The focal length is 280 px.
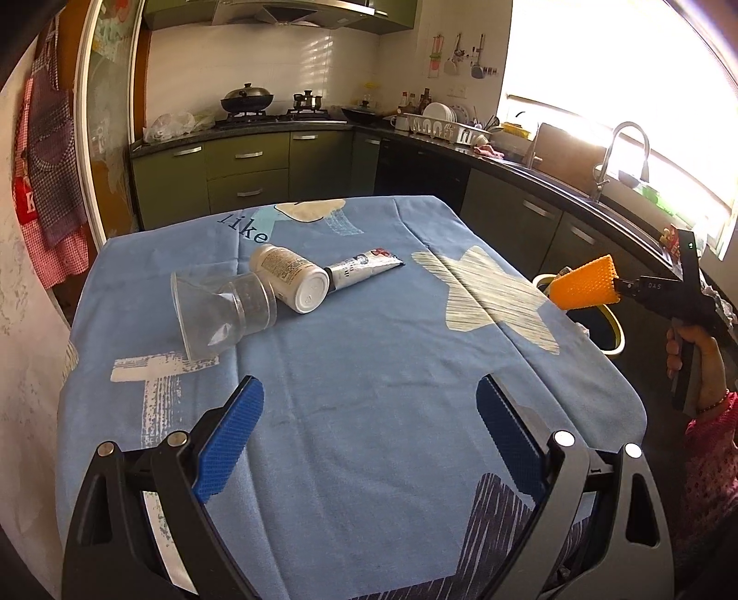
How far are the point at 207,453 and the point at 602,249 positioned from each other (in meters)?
0.929

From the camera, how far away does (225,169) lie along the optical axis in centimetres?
121.5

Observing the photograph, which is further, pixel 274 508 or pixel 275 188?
pixel 275 188

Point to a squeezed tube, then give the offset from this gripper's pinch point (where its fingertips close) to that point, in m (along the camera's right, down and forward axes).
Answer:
[365, 268], offset (0.000, -0.074, 0.175)

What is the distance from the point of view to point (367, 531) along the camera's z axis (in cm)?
13.0

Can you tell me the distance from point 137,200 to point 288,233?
1.296 metres

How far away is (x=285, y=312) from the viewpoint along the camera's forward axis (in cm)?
26.9

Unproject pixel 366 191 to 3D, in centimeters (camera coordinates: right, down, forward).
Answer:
(0.7, -64.1, 152.8)

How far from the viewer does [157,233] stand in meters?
0.343

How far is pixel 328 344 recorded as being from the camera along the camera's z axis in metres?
0.245

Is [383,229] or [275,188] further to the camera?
[275,188]

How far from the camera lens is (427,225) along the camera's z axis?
0.473m

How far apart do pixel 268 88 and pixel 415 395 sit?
6.700 feet

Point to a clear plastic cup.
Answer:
(217, 314)

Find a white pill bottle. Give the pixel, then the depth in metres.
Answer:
[291,279], 0.246 metres

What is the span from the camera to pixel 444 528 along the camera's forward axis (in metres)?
0.132

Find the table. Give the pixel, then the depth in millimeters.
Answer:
(369, 360), 237 millimeters

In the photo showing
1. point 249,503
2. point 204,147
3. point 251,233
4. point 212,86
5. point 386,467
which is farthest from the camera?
point 212,86

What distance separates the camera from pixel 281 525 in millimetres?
126

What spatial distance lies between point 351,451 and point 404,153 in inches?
51.54

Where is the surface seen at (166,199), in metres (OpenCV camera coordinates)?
(-1.018, -0.537, 1.118)
